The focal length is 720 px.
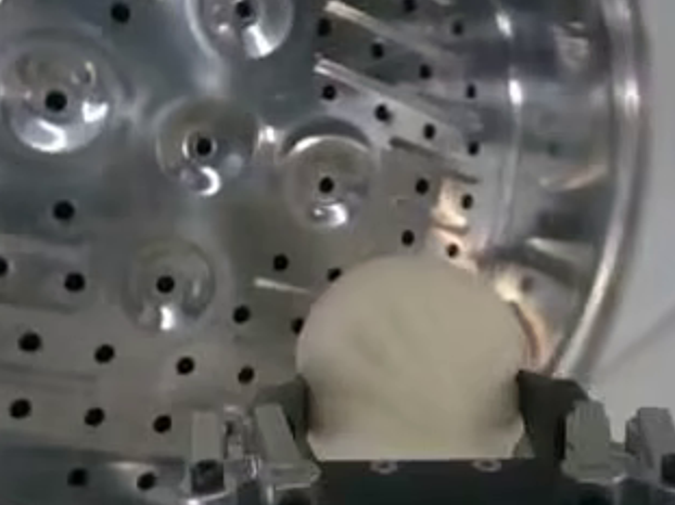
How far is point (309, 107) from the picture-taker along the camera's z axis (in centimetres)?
27.2

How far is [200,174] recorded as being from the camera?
259mm

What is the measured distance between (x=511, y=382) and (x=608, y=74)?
4.69 inches

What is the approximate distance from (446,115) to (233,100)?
89mm

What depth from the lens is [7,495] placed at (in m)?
0.249

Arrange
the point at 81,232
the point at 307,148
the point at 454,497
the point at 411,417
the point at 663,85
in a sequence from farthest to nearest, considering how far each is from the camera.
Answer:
the point at 663,85 → the point at 307,148 → the point at 81,232 → the point at 411,417 → the point at 454,497

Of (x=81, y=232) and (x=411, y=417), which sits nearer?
(x=411, y=417)

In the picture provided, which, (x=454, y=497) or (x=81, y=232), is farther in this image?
(x=81, y=232)

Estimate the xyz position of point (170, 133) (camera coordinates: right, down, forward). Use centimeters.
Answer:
(-5.8, -4.2, 25.3)

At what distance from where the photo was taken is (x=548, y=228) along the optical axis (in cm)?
29.4

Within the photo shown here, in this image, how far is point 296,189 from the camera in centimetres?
27.4

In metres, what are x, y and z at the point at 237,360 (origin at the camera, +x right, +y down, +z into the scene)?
(-0.037, 0.041, 0.275)

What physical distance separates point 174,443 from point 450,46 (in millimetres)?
189

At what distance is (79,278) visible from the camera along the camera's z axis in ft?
0.833

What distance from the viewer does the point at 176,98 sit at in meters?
0.252

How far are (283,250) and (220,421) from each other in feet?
0.345

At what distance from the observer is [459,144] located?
0.302 meters

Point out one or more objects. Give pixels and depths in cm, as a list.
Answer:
- perforated tray (100, 144): 24.4 cm
- baozi (409, 356): 22.5 cm
